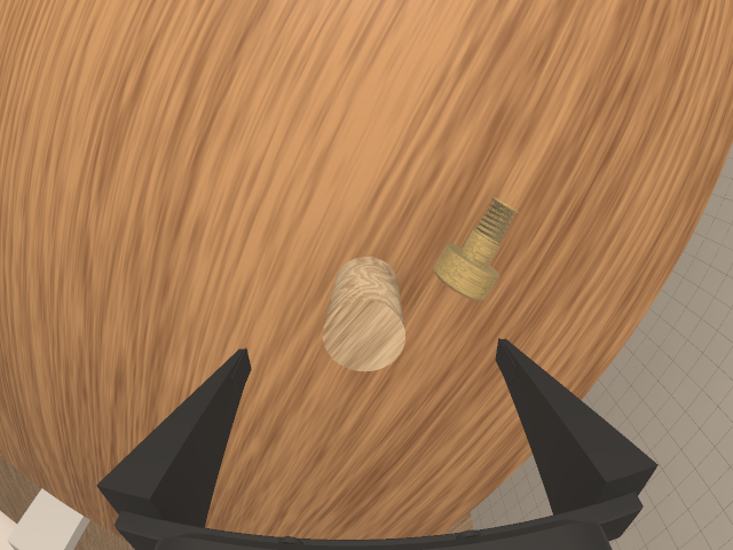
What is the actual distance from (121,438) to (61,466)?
172 millimetres

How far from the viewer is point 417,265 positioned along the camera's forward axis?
0.646 feet

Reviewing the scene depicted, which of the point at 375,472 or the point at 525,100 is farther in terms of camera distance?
the point at 375,472

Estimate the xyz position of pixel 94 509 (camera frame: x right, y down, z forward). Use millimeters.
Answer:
(-356, 307, 329)

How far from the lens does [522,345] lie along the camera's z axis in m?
0.215

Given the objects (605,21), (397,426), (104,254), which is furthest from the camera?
(397,426)

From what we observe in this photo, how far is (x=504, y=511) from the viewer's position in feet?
2.037

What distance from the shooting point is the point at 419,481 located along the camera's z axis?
0.864ft

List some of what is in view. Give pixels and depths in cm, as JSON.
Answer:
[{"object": "bolt", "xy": [475, 254], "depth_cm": 17.1}, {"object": "cylinder", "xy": [364, 316], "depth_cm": 14.9}]

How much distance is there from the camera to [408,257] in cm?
19.6

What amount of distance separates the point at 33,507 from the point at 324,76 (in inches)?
58.13

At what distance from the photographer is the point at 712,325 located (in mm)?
377

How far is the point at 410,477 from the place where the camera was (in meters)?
0.261

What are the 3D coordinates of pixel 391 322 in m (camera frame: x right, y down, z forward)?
(0.010, 0.019, 0.149)

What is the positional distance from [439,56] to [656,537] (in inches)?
23.60

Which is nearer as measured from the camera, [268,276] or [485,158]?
[485,158]

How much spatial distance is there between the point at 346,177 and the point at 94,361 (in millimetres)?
237

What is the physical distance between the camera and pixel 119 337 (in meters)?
0.221
